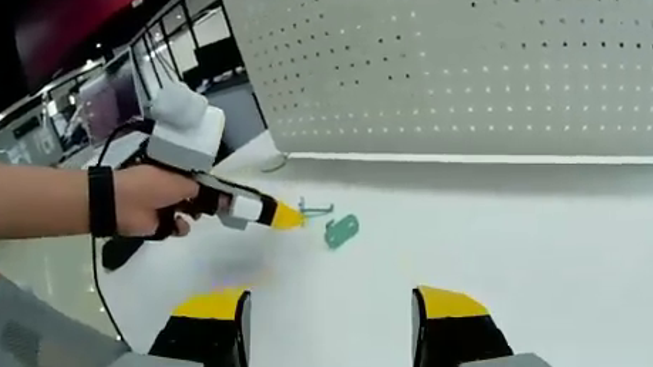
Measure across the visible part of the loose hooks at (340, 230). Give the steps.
True size ~ 4.3 cm
Edge pixels: (324, 239), (359, 221)
Apparent size = sqrt((359 - 324)**2 + (239 - 221)**2) = 39 px
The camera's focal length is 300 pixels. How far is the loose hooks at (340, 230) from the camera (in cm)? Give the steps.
Depth = focal length * true size / apparent size = 300 * 4.3 / 39 = 33.1 cm
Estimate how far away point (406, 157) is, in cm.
44.9
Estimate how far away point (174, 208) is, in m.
0.263
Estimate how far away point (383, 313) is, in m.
0.221
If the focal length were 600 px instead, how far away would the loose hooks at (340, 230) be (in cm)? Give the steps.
Depth = focal length * true size / apparent size = 600 * 4.3 / 39 = 66.2 cm
